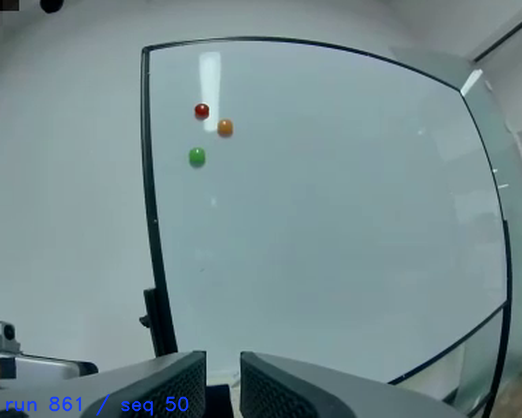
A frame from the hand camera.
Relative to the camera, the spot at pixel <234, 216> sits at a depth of 0.357 meters.
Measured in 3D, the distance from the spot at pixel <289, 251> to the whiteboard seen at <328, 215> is 0.108 meters.
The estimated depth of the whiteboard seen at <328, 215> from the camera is 0.396 meters.
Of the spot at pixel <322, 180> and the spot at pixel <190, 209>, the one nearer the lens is the spot at pixel <190, 209>.
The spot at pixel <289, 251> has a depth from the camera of 0.362 meters.
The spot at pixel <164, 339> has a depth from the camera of 0.274 meters.
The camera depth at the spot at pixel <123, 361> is 0.258 meters.
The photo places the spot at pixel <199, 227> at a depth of 0.340 meters.
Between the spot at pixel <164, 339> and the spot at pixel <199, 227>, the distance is 0.204 meters.
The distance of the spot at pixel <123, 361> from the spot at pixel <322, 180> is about 0.517 meters.
